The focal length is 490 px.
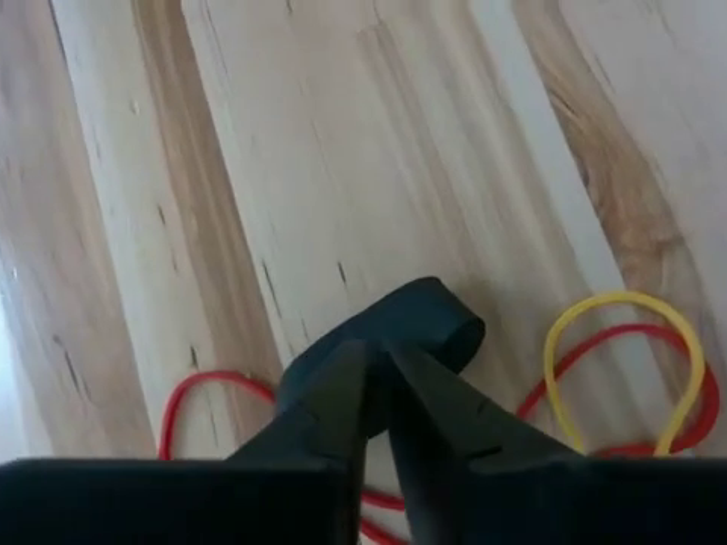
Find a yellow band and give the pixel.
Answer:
(623, 321)

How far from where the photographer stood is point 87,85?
0.153m

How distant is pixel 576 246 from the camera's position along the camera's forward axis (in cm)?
12.1

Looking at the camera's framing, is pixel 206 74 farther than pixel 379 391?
Yes

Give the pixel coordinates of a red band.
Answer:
[199,407]

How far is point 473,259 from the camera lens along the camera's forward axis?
0.412 feet

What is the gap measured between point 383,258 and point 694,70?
0.282 ft

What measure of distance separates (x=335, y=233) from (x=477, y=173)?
0.040 metres

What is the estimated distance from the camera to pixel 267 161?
5.46 inches

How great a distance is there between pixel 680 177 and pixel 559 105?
0.033 meters

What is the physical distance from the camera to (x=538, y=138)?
0.125m

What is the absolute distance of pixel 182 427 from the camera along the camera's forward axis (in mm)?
136

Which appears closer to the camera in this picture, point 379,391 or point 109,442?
point 379,391

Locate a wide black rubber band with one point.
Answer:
(441, 317)

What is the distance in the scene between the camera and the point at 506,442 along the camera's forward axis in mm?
63

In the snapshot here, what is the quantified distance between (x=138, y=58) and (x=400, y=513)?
15.4 cm

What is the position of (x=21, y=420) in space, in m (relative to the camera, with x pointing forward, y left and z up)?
(0.147, 0.107, -0.046)

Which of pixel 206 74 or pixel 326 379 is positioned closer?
pixel 326 379

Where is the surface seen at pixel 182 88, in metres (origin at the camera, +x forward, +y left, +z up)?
(0.146, 0.055, 0.056)

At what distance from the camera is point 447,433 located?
6.5 cm
